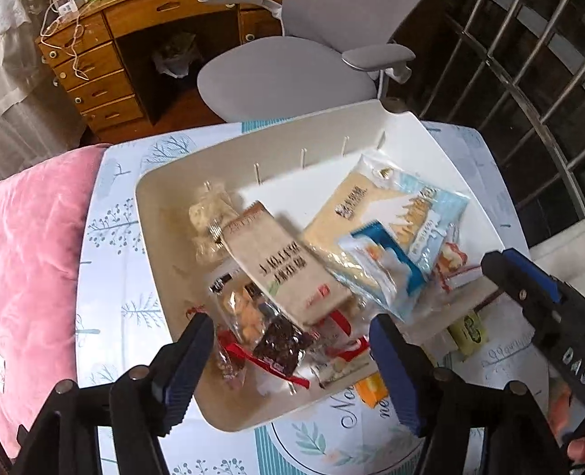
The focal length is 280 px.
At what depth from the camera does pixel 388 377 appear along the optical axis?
0.291ft

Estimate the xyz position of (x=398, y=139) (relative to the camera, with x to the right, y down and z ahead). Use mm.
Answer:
(137, -128, 327)

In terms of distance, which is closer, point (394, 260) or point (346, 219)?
point (394, 260)

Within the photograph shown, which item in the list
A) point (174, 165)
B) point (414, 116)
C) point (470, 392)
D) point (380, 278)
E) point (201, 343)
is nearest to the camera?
point (470, 392)

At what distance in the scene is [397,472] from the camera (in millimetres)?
213

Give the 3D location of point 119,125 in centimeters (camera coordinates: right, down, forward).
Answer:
(-88.9, -58.8, 114.3)

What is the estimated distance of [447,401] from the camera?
6.2 centimetres

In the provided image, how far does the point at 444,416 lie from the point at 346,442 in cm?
24.1

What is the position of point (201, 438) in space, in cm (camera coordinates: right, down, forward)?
(-9.6, 21.2, 22.6)

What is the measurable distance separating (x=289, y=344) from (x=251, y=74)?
761 mm

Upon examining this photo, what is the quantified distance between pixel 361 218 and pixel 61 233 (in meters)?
0.57

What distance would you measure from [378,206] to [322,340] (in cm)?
13.7

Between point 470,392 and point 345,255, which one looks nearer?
point 470,392

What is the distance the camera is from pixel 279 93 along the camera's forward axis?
2.243 feet

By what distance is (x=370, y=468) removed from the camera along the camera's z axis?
0.714 ft

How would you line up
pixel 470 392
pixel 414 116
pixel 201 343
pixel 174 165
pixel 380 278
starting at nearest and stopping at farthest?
pixel 470 392 < pixel 201 343 < pixel 380 278 < pixel 174 165 < pixel 414 116

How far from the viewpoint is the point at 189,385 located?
0.273 feet

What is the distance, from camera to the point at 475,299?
0.726ft

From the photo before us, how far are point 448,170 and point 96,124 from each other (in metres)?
1.50

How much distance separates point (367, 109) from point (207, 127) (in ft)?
0.76

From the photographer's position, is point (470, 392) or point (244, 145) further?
point (244, 145)

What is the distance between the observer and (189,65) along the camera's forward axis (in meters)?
1.19

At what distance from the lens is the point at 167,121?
1.22 meters
